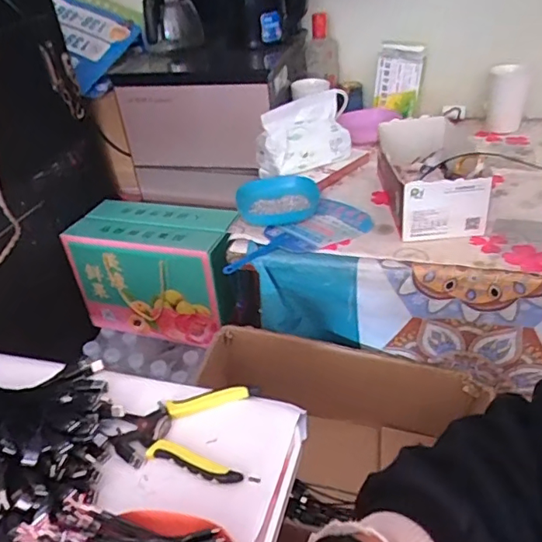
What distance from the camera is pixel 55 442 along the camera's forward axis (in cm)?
50.3

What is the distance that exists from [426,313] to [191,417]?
0.375m

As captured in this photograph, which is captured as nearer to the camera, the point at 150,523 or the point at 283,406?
the point at 150,523

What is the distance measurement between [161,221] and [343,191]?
365 millimetres

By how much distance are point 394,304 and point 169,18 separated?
69.6 centimetres

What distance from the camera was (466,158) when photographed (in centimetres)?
78.6

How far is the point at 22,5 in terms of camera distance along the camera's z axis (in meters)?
0.858

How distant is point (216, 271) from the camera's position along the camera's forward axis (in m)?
0.954

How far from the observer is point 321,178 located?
3.076 ft

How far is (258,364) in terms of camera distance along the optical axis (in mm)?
849

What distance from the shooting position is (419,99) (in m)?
1.085

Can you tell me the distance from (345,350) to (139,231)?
46.2cm

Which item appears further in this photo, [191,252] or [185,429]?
[191,252]

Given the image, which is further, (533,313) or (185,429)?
(533,313)

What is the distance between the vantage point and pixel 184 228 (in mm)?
1010

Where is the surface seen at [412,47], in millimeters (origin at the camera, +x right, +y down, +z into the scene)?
(281, -442, 1040)

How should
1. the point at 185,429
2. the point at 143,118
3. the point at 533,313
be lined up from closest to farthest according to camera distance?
the point at 185,429, the point at 533,313, the point at 143,118

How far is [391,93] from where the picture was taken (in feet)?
3.576

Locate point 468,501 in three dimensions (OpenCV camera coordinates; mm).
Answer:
(104, 121, 276)

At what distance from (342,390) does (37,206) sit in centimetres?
64.1

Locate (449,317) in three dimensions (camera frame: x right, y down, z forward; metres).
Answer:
(0.255, 0.066, 0.748)

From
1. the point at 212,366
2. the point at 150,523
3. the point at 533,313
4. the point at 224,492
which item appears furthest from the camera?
the point at 212,366
